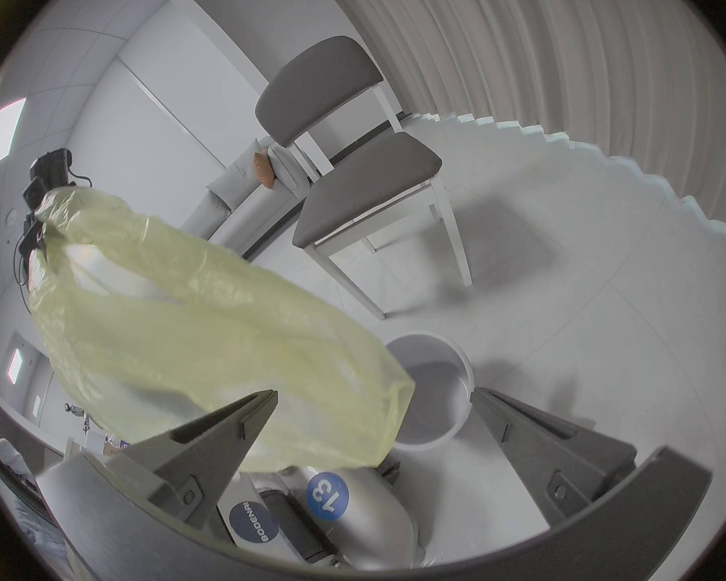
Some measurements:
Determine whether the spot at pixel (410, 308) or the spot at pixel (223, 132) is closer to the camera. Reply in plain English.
The spot at pixel (410, 308), it seems.
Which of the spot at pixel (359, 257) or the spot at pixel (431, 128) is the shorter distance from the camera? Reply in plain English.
The nearer one is the spot at pixel (359, 257).
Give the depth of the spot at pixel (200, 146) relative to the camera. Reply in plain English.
1.62 m from the camera.
